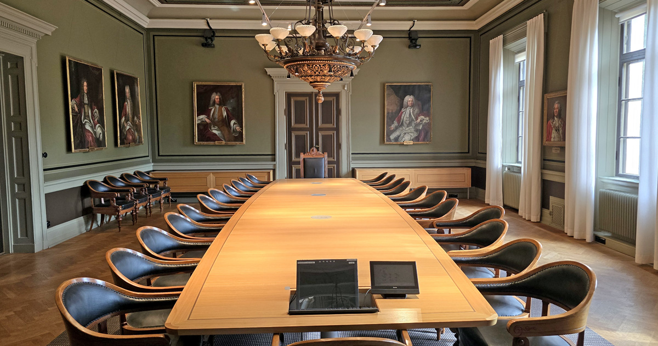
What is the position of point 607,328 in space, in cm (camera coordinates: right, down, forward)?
(192, 107, 290)

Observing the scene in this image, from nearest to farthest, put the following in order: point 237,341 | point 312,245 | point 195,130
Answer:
point 312,245 → point 237,341 → point 195,130

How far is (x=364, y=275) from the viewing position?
1.88 meters

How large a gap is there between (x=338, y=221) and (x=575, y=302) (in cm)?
161

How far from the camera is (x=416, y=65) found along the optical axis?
8820 mm

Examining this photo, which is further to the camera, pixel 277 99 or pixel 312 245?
pixel 277 99

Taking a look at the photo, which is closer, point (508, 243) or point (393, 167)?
point (508, 243)

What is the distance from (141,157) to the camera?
8070 millimetres

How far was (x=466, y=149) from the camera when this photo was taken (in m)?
9.04

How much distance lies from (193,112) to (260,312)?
766 cm

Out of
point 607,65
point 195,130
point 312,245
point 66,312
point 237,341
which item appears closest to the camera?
point 66,312

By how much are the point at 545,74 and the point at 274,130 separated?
5044mm

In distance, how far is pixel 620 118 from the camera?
5.16 metres

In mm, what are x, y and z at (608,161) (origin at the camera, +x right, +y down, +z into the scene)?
(3519, -148, 5289)

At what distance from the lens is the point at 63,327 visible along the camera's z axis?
9.78 feet

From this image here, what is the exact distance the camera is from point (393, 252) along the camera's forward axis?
2252 millimetres

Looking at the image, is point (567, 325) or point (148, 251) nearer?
point (567, 325)

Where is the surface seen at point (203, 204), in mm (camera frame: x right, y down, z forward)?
(-1204, 298, 4043)

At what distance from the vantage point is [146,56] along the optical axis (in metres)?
8.36

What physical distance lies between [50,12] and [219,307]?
217 inches

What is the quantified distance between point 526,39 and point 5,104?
23.9ft

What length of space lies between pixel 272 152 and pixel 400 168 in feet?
8.90

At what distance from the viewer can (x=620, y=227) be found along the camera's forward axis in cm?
484
